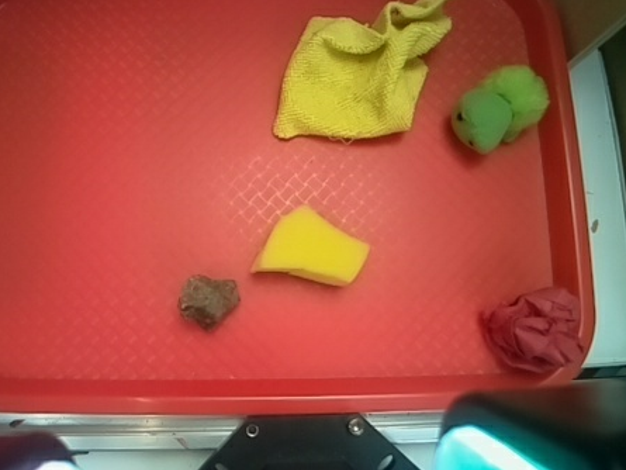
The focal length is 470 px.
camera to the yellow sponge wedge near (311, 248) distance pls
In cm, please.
About 26.7 centimetres

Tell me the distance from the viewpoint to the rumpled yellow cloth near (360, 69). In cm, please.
About 29.9 centimetres

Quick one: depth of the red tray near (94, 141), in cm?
About 28.8 centimetres

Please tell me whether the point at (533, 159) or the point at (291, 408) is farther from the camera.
The point at (533, 159)

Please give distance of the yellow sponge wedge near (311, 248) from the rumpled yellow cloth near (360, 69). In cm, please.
About 11.9 centimetres

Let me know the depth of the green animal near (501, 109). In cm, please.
About 29.2 centimetres

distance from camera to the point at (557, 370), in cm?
About 28.5 centimetres

